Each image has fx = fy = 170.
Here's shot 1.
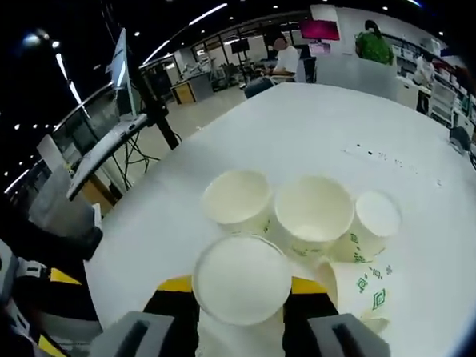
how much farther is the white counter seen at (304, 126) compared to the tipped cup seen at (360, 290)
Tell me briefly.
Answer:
Just about 32.5 cm.
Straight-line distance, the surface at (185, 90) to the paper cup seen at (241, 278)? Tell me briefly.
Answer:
492.8 cm
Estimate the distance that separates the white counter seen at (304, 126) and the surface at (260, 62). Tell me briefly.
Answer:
Roughly 386.6 cm.
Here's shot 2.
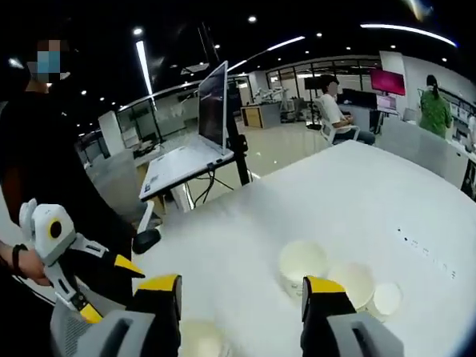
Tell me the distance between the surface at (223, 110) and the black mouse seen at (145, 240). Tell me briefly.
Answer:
The distance is about 41.1 cm.
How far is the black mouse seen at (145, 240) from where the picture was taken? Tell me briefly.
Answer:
It's about 40.6 cm away.
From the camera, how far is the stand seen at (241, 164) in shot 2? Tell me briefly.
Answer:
The depth is 62.4 cm.
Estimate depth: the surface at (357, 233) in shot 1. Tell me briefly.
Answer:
It's about 11.6 cm away.
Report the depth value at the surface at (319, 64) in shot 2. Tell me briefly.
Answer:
Approximately 384.1 cm.
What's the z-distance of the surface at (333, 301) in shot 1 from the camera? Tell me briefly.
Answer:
I'd estimate 8.8 cm.
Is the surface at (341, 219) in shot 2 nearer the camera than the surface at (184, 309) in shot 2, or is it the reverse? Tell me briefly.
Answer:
The surface at (184, 309) in shot 2 is closest.
